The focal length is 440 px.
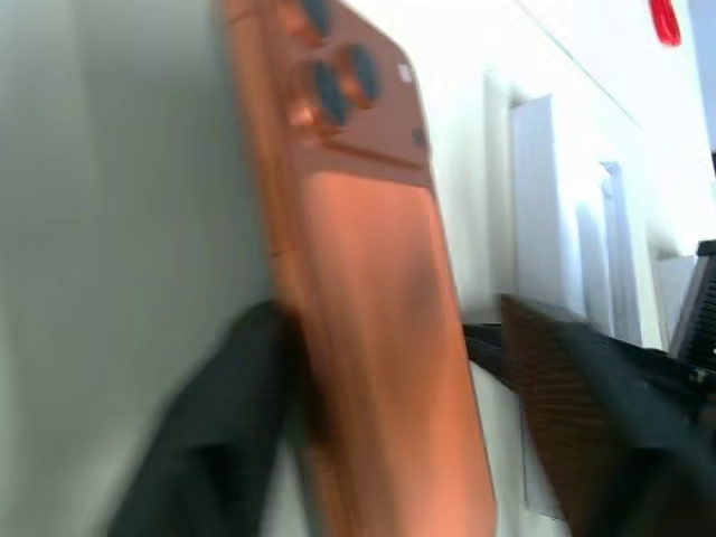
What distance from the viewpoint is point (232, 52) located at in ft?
0.303

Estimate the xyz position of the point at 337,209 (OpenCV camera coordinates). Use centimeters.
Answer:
(-0.4, -1.3, 9.5)

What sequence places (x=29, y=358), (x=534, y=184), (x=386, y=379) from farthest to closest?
(x=534, y=184) > (x=386, y=379) > (x=29, y=358)

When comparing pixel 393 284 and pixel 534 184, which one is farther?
pixel 534 184

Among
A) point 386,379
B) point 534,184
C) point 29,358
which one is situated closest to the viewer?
point 29,358

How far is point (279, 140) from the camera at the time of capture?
0.087 m

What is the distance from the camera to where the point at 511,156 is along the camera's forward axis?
0.205 m

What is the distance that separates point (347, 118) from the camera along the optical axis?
0.328 feet

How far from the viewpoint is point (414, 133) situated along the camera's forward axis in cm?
12.9

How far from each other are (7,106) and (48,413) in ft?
0.165

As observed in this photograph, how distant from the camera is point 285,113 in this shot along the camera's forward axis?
8.8 cm

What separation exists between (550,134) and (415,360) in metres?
0.142

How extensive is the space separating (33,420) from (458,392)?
0.321ft

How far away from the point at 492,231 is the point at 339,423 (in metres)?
0.124

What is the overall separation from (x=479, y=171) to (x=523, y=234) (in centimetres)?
3.7

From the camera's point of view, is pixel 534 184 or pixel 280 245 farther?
pixel 534 184

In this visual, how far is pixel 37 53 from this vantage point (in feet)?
0.247

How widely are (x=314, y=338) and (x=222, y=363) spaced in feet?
0.064

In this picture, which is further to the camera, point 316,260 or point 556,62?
point 556,62

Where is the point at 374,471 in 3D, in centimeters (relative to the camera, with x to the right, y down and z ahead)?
(0.3, 4.1, 8.9)

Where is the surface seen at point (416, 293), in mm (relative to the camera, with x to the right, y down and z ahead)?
(16, 6, 117)

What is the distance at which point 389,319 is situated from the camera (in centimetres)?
10.4

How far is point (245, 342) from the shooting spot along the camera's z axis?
0.246ft
